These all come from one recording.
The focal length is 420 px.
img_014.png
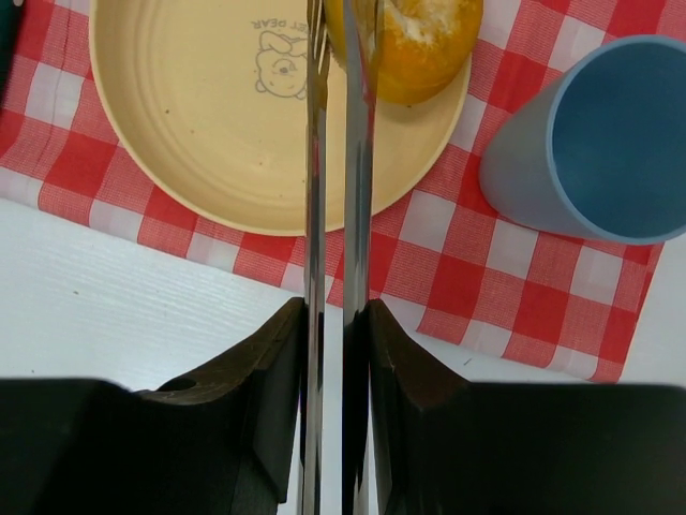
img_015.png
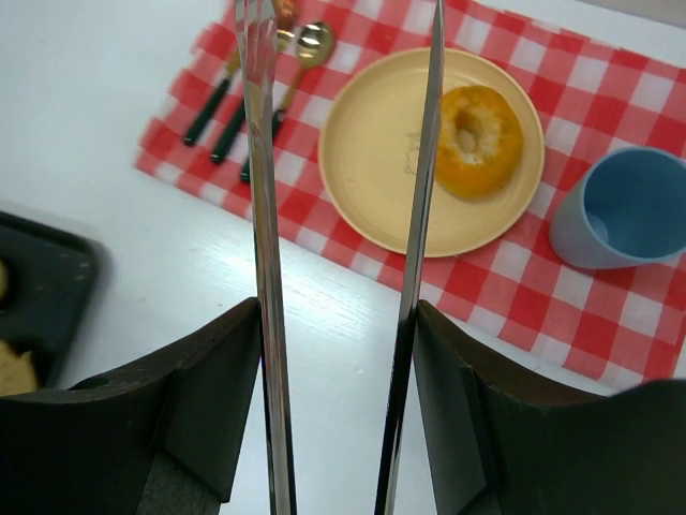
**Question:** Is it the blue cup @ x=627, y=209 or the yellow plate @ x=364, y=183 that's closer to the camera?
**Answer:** The blue cup

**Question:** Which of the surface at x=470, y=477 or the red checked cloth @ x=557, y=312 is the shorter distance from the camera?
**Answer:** The surface at x=470, y=477

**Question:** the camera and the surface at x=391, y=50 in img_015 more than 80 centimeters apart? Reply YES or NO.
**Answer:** NO

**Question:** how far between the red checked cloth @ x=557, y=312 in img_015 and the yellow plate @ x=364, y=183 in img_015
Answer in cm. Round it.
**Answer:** 20 centimeters

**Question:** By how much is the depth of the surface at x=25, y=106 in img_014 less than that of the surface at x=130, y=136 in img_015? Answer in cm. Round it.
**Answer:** 21 centimeters

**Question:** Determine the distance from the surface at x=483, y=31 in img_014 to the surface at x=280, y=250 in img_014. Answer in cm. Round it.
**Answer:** 18 centimeters

